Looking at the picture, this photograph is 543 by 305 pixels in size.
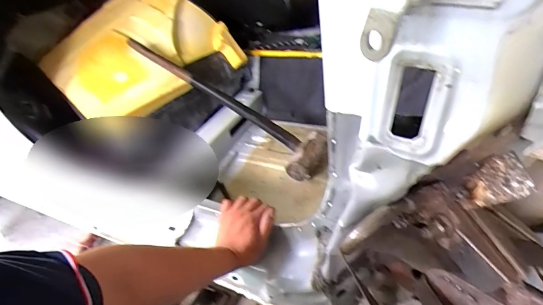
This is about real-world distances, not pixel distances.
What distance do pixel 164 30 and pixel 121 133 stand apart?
0.352 m

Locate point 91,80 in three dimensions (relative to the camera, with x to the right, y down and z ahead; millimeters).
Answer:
(-506, -203, 1016)

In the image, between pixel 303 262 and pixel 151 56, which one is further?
pixel 151 56

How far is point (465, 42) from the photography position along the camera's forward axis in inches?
11.41

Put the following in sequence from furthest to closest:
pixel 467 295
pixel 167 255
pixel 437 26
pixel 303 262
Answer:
pixel 303 262
pixel 167 255
pixel 467 295
pixel 437 26

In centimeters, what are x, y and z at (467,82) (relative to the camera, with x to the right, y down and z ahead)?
(16.5, -5.9, 30.4)

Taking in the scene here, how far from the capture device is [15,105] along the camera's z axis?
3.588ft

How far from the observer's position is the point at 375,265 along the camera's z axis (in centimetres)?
58.0

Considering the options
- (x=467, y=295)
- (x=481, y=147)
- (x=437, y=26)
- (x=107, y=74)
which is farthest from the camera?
(x=107, y=74)

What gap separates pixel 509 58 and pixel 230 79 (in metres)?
0.976

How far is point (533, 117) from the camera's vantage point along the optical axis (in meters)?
0.299

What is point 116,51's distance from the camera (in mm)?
1037

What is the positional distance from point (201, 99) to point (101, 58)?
30.6 centimetres

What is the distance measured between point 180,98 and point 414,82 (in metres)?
0.762

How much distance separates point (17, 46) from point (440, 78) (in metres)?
1.469

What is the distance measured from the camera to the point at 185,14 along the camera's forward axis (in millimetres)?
1125

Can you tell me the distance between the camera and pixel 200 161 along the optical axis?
43.38 inches

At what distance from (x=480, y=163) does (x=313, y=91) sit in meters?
0.817

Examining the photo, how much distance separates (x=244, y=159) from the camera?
3.605 feet

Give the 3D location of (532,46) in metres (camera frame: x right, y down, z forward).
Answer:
(0.200, -0.082, 0.277)

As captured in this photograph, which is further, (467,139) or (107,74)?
(107,74)

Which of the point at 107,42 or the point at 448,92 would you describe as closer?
the point at 448,92

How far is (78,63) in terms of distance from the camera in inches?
41.35
